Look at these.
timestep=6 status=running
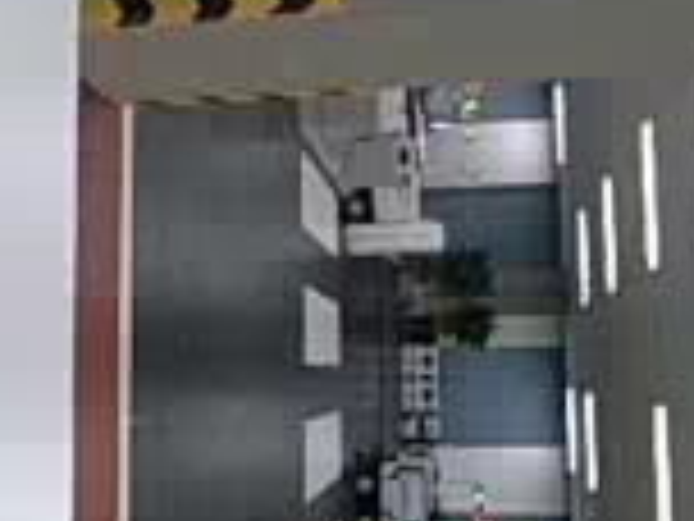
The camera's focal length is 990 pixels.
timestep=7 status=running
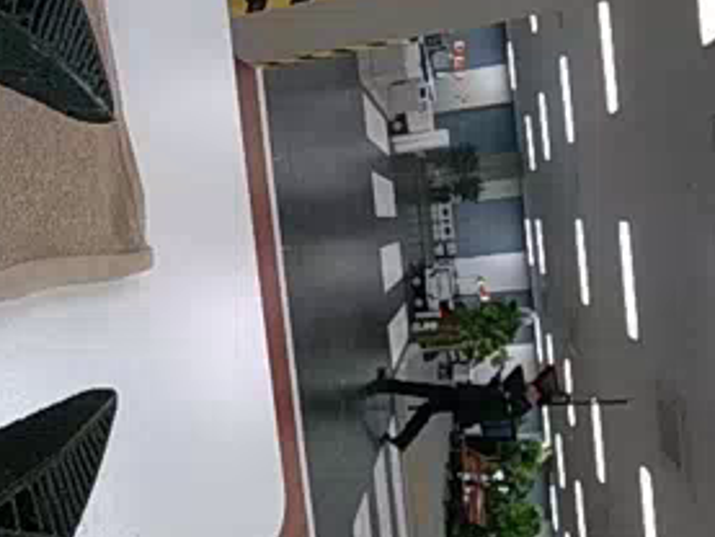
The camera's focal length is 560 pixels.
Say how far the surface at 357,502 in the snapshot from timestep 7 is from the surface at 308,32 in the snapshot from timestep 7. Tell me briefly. Best guess: 3.52 meters.
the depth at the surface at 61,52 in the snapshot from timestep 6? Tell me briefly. Maybe 0.60 meters.
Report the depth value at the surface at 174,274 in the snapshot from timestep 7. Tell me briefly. Maybe 0.45 meters.
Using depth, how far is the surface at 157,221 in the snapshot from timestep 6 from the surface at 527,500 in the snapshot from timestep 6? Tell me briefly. Best guess: 7.65 meters.
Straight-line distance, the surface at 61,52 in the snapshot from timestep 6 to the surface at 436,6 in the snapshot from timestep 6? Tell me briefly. Close to 1.82 meters.
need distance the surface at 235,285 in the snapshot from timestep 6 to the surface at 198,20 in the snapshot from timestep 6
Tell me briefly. About 2.54 meters apart.
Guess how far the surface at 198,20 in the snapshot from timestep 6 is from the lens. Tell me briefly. Close to 2.32 meters.
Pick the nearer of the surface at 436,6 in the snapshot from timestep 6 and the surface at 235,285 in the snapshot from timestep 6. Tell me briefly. Looks like the surface at 436,6 in the snapshot from timestep 6.
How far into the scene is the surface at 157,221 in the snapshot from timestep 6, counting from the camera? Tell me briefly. It's 3.56 meters away.
